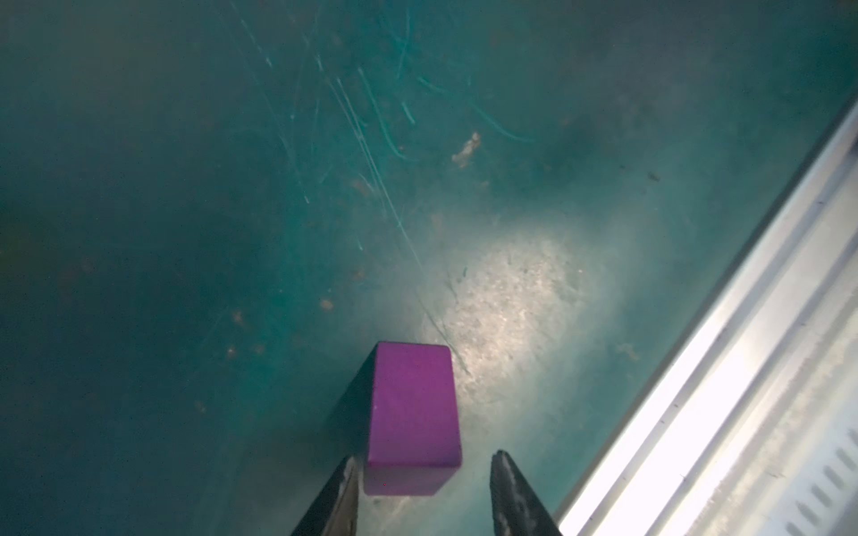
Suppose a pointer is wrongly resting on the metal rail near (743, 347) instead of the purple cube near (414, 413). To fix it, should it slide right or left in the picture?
Left.

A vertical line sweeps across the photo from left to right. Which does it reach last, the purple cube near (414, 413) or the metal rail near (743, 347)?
The metal rail.

